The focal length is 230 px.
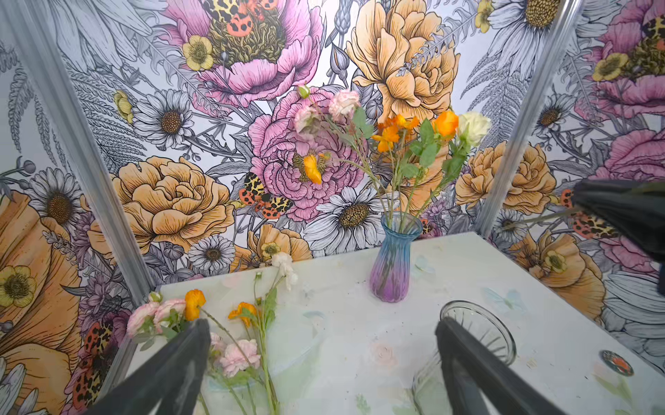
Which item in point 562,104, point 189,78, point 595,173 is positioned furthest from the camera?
point 562,104

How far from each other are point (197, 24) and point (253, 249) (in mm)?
543

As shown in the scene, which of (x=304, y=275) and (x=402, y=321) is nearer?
(x=402, y=321)

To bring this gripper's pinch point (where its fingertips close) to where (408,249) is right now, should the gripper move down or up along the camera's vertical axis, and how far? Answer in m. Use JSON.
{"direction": "down", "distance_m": 0.065}

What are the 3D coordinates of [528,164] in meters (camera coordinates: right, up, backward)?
(0.692, 0.111, -0.786)

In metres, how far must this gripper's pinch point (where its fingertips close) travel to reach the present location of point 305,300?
0.585

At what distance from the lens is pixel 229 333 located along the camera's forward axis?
0.536 metres

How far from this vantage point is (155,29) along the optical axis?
453 millimetres

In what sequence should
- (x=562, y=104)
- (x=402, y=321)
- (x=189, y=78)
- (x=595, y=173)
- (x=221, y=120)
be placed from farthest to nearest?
1. (x=562, y=104)
2. (x=595, y=173)
3. (x=402, y=321)
4. (x=221, y=120)
5. (x=189, y=78)

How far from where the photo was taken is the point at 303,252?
78.5 centimetres

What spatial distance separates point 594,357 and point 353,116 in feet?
2.477

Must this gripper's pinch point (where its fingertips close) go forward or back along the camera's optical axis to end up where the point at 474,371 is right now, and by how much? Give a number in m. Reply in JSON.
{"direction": "back", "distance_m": 0.019}

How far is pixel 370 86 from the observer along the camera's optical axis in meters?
0.613

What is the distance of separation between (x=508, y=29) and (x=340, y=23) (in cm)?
48.7

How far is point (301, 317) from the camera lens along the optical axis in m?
0.596

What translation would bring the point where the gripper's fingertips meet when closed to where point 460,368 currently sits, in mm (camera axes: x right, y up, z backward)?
(49, -5, 12)

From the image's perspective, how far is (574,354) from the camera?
53.6cm

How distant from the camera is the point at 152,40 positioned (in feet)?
1.507

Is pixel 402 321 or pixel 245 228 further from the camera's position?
pixel 245 228

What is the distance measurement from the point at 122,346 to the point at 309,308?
455mm

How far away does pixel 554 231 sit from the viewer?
2.412ft

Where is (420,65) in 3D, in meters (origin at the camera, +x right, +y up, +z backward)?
(0.260, 0.336, -0.623)

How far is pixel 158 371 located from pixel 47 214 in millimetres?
562

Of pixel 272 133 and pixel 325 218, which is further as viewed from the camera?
pixel 325 218

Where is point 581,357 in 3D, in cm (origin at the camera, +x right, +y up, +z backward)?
(58.6, -33.5, -53.0)

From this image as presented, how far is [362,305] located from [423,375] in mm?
192

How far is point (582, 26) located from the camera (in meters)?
0.627
